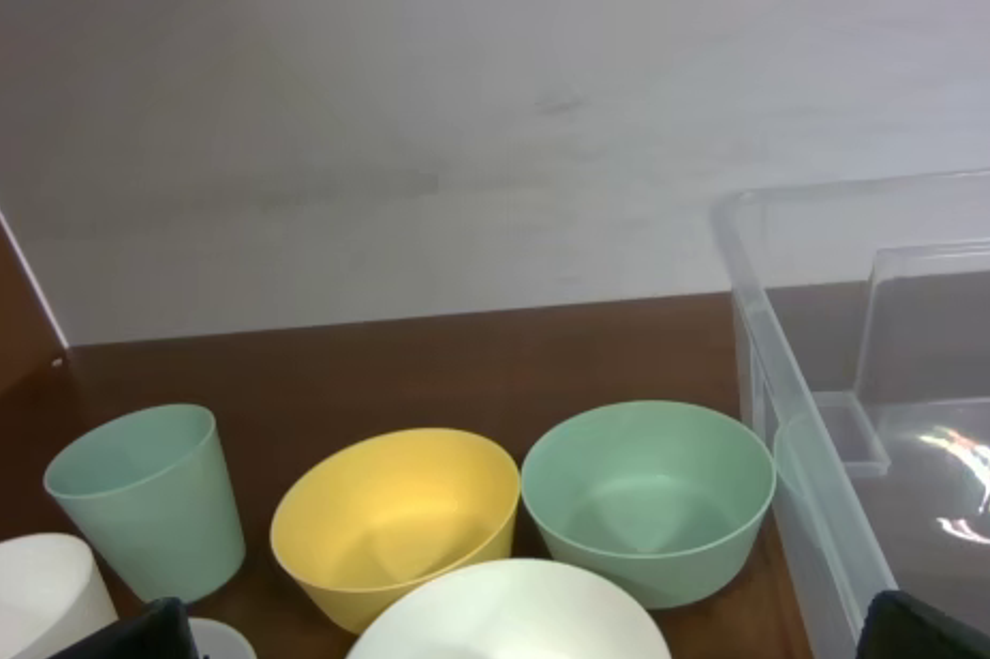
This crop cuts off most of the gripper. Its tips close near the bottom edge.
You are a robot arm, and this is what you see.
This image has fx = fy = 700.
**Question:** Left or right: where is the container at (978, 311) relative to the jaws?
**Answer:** right

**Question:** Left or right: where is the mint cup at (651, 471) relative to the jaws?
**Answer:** right

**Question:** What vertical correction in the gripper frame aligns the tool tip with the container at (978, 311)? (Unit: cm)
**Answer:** down by 6.3cm

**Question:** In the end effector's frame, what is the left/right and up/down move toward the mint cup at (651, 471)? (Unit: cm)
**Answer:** right by 6.3cm and down by 14.1cm

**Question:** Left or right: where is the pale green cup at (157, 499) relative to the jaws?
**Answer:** left

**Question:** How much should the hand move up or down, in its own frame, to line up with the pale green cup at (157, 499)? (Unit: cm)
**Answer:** down by 11.0cm

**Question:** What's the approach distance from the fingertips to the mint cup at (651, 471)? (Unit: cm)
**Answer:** 25.7cm

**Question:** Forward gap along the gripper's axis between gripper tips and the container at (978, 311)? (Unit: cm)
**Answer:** 30.5cm

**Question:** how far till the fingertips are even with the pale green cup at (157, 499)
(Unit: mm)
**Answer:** 185mm

